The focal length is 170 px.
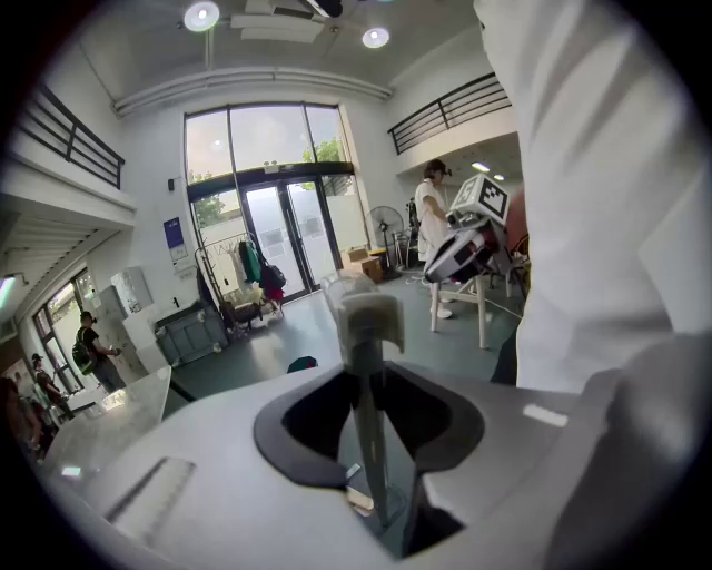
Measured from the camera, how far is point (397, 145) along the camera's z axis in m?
3.51

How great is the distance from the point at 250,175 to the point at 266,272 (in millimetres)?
1826

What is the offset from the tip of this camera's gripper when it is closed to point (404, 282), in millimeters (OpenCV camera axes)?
(758, -62, 2733)

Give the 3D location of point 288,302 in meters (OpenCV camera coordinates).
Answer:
(-1.414, 0.389, 3.182)

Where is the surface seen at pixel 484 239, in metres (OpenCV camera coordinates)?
(0.161, -0.055, 0.185)

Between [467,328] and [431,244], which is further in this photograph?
[431,244]

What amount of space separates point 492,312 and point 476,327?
311 millimetres

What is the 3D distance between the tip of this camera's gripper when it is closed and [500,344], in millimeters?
1470

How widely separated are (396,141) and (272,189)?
127.96 inches

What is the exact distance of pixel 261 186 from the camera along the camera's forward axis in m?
2.59

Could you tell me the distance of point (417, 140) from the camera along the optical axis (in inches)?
121.47

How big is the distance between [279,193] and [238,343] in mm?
2702

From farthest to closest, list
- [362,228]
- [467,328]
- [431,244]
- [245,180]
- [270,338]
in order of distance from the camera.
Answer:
[362,228], [245,180], [270,338], [431,244], [467,328]

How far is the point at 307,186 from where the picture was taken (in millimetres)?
3061

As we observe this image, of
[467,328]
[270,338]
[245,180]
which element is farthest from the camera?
[245,180]

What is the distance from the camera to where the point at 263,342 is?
195.8 cm

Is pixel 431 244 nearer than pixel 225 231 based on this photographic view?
Yes

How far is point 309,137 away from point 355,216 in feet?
6.55

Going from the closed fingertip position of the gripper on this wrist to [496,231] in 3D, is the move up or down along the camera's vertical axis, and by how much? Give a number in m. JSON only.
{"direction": "up", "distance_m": 0.120}

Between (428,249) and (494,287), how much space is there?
1088 mm

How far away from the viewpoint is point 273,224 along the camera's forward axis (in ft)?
9.29

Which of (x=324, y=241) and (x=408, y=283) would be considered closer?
(x=408, y=283)

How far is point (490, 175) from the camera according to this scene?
3956 millimetres

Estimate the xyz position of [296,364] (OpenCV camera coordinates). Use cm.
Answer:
(-45.2, 58.4, 108.8)

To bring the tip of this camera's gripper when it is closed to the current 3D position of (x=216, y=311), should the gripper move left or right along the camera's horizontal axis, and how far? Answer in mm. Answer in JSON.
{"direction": "left", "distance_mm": 2105}

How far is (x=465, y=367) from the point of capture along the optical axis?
38.19 inches

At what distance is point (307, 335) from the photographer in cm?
192.0
